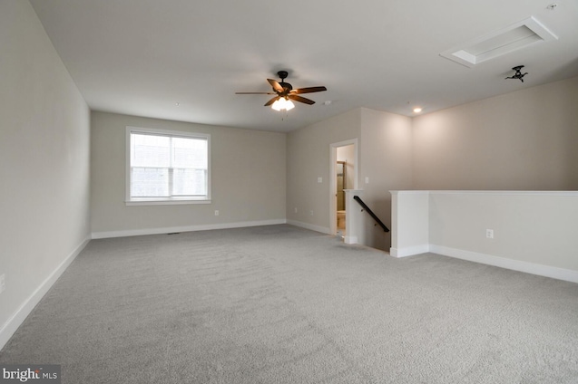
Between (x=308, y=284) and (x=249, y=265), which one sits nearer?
(x=308, y=284)

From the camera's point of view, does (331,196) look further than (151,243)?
Yes

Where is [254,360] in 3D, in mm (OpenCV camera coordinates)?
(-213, 1043, 1599)

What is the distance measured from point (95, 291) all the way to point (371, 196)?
460 centimetres

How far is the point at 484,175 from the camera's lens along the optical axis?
4.65m

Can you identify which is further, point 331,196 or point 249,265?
point 331,196

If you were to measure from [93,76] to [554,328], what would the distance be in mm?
5799

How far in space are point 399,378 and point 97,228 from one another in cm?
617

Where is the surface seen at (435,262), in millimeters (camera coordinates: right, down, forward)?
(2111, 1010, 3710)

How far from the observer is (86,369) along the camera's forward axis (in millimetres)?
1503

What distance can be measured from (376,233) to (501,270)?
225 cm

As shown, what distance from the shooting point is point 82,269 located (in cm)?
339

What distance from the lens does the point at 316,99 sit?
460cm

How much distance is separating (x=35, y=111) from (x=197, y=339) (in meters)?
2.52

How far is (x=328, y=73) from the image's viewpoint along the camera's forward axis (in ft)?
11.9

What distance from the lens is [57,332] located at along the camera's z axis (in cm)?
191

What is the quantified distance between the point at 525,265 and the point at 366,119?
3.39 meters

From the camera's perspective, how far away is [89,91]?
13.9 ft

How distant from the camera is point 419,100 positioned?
4.66 m

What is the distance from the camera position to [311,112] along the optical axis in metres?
5.49

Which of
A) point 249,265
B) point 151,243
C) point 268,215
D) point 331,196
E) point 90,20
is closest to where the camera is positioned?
point 90,20

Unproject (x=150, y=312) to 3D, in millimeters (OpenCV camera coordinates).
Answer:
(-1207, 1046, 2244)

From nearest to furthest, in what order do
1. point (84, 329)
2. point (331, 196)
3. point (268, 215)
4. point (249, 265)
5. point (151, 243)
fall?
point (84, 329) → point (249, 265) → point (151, 243) → point (331, 196) → point (268, 215)
